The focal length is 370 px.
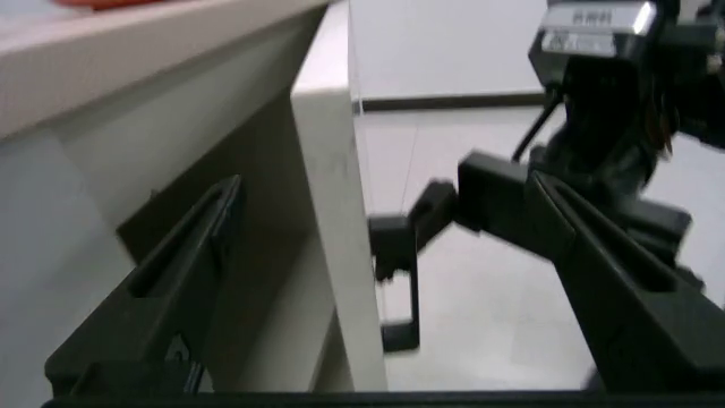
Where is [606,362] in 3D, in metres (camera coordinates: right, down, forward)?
(0.061, 0.038, 0.089)

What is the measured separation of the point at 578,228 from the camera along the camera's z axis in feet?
0.32

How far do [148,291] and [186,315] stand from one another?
1.0cm

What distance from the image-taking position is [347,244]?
0.14 meters

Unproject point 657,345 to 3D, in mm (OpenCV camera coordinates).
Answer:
(60, 27, 72)

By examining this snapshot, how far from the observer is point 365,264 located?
145mm

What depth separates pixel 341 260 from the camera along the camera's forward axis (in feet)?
0.47

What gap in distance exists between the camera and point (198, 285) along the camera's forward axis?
92mm

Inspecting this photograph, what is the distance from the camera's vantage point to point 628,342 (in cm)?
8.1

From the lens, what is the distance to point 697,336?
0.225ft

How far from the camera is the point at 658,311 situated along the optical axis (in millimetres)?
73

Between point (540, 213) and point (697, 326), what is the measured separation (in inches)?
2.02

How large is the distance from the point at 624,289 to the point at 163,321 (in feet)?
0.32

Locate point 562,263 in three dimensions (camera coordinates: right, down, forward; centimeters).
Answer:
(6.0, 1.6, 10.7)

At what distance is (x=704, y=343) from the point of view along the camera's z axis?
2.64 inches
